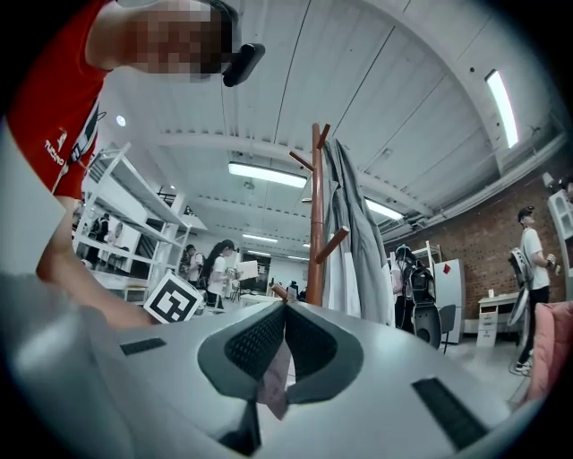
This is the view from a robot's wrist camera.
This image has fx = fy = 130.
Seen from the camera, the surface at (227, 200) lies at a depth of 3.3 m.
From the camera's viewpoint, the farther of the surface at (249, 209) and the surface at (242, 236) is the surface at (242, 236).
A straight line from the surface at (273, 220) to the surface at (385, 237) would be 3.4 m long.
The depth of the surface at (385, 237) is 3.6 m.
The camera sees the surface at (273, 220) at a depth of 3.8 m.
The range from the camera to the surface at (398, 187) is 2.1 m.
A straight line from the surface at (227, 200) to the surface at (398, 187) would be 3.8 m long.
